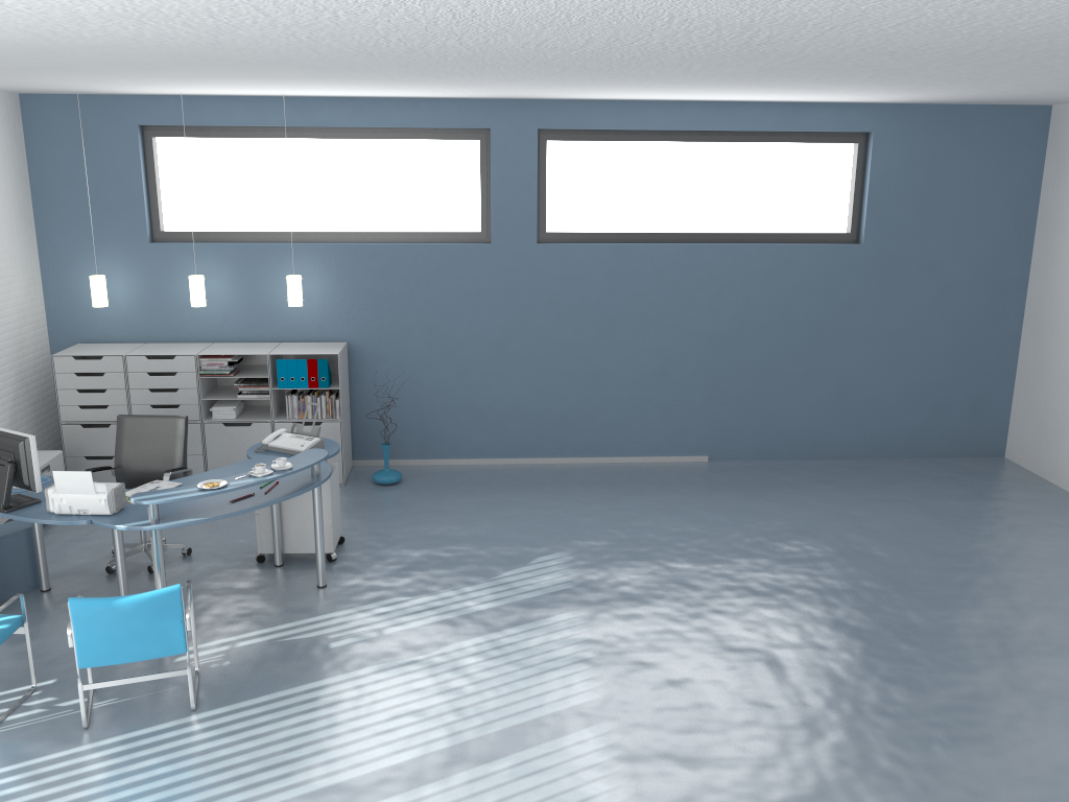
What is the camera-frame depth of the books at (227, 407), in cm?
786.1
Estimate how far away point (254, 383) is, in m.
7.739
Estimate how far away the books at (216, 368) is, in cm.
771.3
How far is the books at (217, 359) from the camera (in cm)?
769.7
